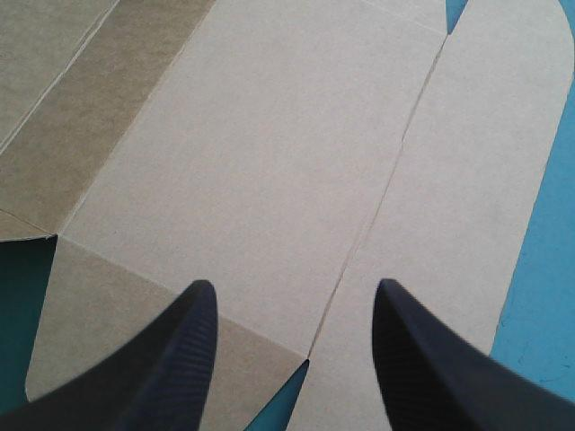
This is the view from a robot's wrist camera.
From the viewpoint of this photo, the surface at (176,292) is 11.6 in away.
Measured from the camera, the surface at (331,392) is 10.7 in away.
In the real scene, the surface at (119,328) and the surface at (331,392) are separated by 5.5 in, point to point.
In this image, the depth of the surface at (234,153) is roughly 13.1 in.
From where the picture was taken, the surface at (119,328) is about 11.3 in away.
